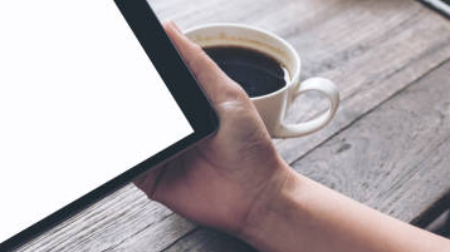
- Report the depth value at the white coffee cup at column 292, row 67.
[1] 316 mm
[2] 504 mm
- 2
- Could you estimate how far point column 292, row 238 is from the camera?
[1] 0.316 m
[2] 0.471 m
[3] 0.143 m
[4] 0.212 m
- 2
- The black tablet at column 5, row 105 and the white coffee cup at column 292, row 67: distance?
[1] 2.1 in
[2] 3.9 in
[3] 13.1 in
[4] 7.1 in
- 4
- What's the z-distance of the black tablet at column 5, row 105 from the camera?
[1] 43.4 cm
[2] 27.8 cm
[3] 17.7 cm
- 1
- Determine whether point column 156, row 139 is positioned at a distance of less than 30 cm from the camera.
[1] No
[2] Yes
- 1
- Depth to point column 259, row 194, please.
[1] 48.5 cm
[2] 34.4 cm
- 1
